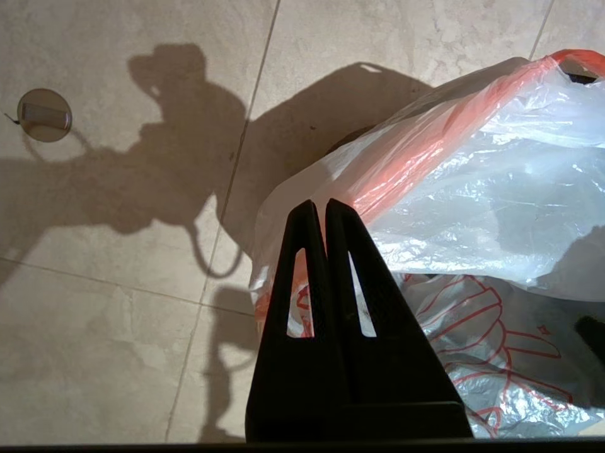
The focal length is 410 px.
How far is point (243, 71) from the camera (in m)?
0.478
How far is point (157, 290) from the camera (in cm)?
53.0
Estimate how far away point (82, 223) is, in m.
0.505
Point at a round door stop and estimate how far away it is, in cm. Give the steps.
Position in the image: (43, 116)
Endpoints: (26, 133), (62, 97)
Apparent span = √((62 - 26)² + (133 - 97)²) = 51 px
Real span ≈ 6.0 cm
Distance = focal length · real span / apparent span = 410 · 6.0 / 51 = 48.2 cm
